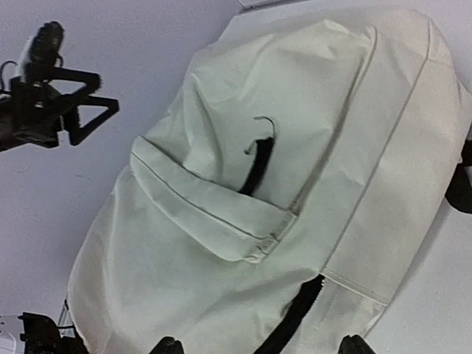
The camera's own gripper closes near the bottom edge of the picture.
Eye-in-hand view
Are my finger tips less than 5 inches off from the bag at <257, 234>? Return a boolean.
True
